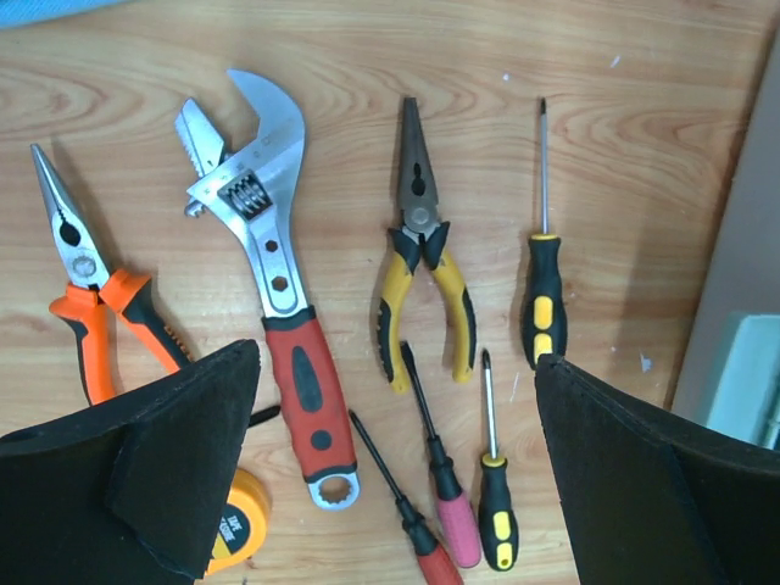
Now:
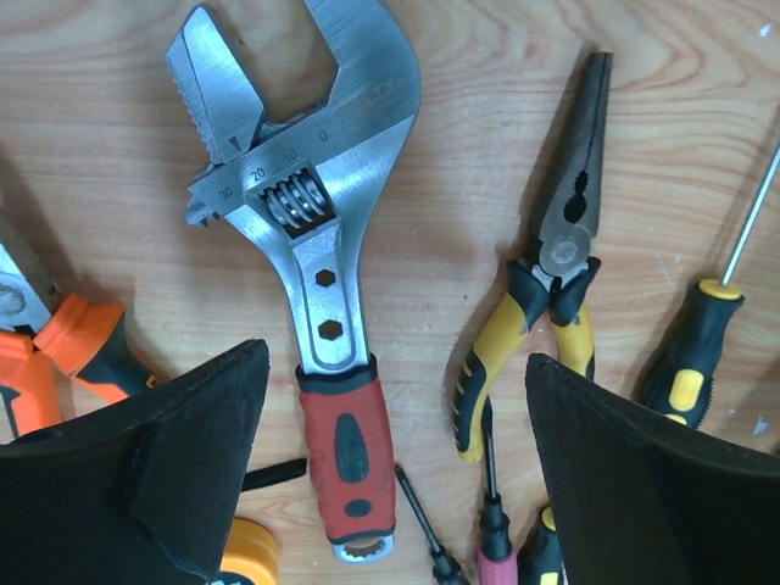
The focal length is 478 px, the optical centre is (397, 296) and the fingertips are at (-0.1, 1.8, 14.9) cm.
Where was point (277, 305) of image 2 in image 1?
[246, 274]
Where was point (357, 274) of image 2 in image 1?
[291, 242]
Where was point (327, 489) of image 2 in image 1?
[293, 420]
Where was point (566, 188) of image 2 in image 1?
[409, 175]
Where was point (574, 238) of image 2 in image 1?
[424, 205]
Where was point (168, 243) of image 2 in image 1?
[178, 236]
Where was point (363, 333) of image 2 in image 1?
[301, 284]
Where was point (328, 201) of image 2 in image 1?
[266, 194]
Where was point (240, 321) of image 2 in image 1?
[223, 288]
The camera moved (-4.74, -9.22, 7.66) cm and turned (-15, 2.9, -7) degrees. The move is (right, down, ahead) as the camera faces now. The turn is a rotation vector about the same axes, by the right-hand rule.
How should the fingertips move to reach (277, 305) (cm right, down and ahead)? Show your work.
In image 1: (246, 274)
Lens distortion: small
Without the rotation = (246, 274) rotated by (15, -2.9, 7) degrees = (222, 121)
Shift in y = 121 - 305 = -184 px
Pixels from centre = 121 - 296 = -175 px
Depth = (focal length * move down - pixels from centre * move ahead) / shift = (478 * (-9.22) - (-175) * 7.66) / (-184) = (-4407.16 - (-1340.5)) / (-184) = -3066.66 / (-184) = 16.7 cm
Right of the camera = (x - centre x) * depth / focal length = (277 - 397) * 16.7 / 478 = -4.2 cm
Down from the camera = (y - centre y) * depth / focal length = (305 - 296) * 16.7 / 478 = 0.3 cm
From the fingertips = (right, down, depth) - fingertips = (-4.2, 0.3, 16.7) - (-0.1, 1.8, 14.9) = (-4.1, -1.5, 1.8) cm
Would the fingertips close on that exact spot? no
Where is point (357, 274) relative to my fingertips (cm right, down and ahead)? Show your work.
In image 1: (291, 242)
Lens distortion: small
Without the rotation = (291, 242) rotated by (15, -2.9, 7) degrees = (273, 91)
Shift in y = 91 - 274 = -183 px
Pixels from centre = 91 - 296 = -205 px
Depth = (focal length * move down - pixels from centre * move ahead) / shift = (478 * (-9.22) - (-205) * 7.66) / (-183) = (-4407.16 - (-1570.3)) / (-183) = -2836.86 / (-183) = 15.5 cm
Right of the camera = (x - centre x) * depth / focal length = (357 - 397) * 15.5 / 478 = -1.3 cm
Down from the camera = (y - centre y) * depth / focal length = (274 - 296) * 15.5 / 478 = -0.7 cm
From the fingertips = (right, down, depth) - fingertips = (-1.3, -0.7, 15.5) - (-0.1, 1.8, 14.9) = (-1.2, -2.5, 0.6) cm
Would the fingertips close on that exact spot? no
